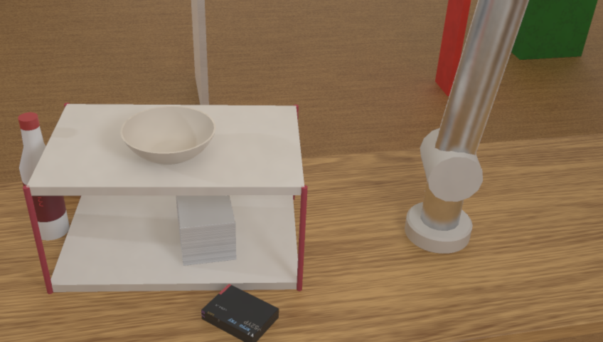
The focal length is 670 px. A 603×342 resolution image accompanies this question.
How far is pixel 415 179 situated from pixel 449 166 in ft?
0.949

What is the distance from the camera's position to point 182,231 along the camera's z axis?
3.534 feet

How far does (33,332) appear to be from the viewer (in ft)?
3.299

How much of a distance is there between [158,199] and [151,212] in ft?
0.134

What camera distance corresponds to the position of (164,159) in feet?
3.221

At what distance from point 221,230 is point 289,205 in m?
0.207

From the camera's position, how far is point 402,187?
1.360m

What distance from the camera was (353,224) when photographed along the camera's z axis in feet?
4.106

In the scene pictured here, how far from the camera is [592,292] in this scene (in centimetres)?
112.5

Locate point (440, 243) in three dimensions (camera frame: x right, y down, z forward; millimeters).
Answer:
(243, 126, 1175)

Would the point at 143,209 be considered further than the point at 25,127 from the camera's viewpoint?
Yes

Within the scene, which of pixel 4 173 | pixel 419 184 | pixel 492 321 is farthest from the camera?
pixel 4 173

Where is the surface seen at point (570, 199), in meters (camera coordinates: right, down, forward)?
(0.541, 0.056, 1.348)

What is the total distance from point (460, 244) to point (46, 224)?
723mm

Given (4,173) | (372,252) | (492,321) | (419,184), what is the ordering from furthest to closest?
(4,173) → (419,184) → (372,252) → (492,321)

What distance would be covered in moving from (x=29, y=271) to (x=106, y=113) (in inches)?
11.48

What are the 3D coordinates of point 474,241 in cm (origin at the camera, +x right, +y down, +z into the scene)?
(31.6, 12.8, 122.5)

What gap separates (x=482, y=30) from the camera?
39.12 inches

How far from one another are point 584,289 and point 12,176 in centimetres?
226.2

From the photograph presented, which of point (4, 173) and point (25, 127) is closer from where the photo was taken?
point (25, 127)

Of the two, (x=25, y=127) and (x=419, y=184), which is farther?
(x=419, y=184)

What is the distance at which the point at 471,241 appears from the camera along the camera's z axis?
1225mm

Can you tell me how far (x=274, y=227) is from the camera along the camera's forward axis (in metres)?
1.211
